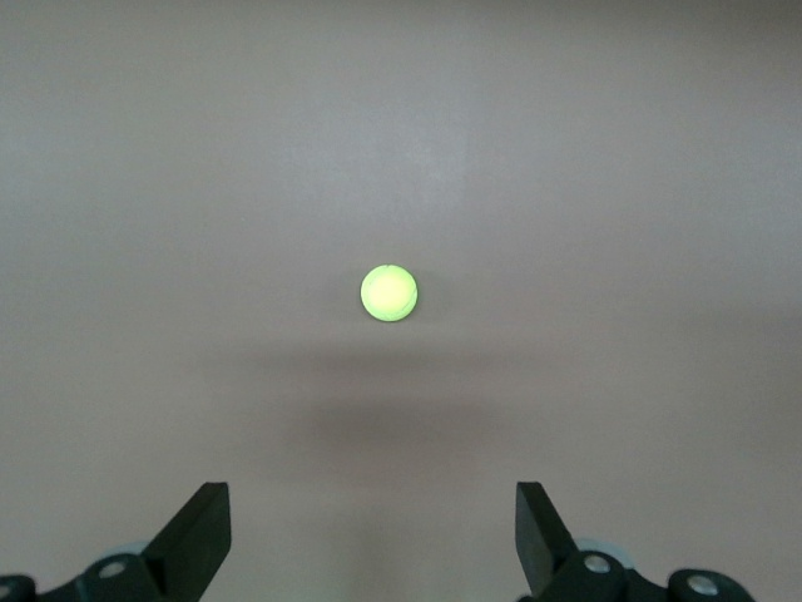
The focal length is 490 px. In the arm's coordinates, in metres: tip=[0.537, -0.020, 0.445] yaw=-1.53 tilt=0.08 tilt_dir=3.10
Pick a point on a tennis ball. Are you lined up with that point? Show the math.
Tennis ball: pixel (387, 292)
Going straight down, the gripper lands at: (398, 301)
Gap right in the image ≈ -0.012 m
Gap up in the image ≈ 0.010 m
Image right, in the arm's axes = (cos(yaw), sin(yaw)) = (cos(-1.53), sin(-1.53)) = (0.041, -0.999)
Image up, in the arm's axes = (-sin(yaw), cos(yaw)) = (0.999, 0.041)
Move = gap right × image right + gap up × image up = -0.012 × (0.041, -0.999) + 0.010 × (0.999, 0.041) = (0.009, 0.012) m
Goal = tip + move = (0.537, -0.020) + (0.009, 0.012) = (0.546, -0.008) m
Distance to move = √(0.009² + 0.012²) = 0.015 m
Lined up (within 0.02 m)? 0.015 < 0.02, so yes
